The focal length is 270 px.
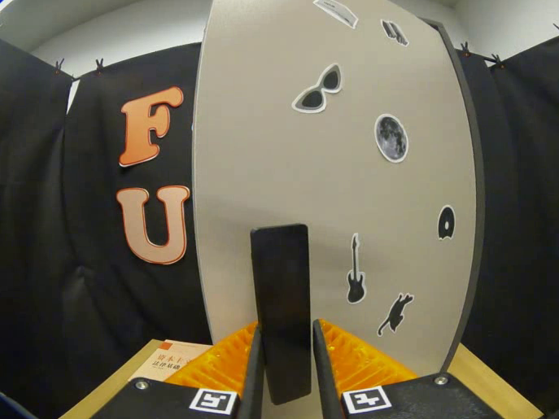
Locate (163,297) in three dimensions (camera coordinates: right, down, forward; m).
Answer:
(-0.403, 0.346, 0.817)

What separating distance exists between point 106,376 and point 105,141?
3.381 feet

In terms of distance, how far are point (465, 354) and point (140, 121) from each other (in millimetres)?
1462

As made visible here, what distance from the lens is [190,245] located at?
0.811 metres

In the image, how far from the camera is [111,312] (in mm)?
774

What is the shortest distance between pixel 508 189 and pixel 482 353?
2.904 feet

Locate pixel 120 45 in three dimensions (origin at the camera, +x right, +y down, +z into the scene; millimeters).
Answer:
(-809, -930, 896)

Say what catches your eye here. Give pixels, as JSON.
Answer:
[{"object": "shoe cabinet door", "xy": [327, 176]}, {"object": "black vertical handle", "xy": [280, 307]}]

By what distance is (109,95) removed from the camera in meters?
0.837

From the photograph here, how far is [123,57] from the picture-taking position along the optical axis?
0.890 metres

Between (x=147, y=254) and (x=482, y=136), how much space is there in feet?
4.553

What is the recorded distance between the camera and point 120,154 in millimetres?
823

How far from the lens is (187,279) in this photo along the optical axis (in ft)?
2.667

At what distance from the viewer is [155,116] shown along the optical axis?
32.58 inches

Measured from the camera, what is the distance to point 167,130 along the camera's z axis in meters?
0.823
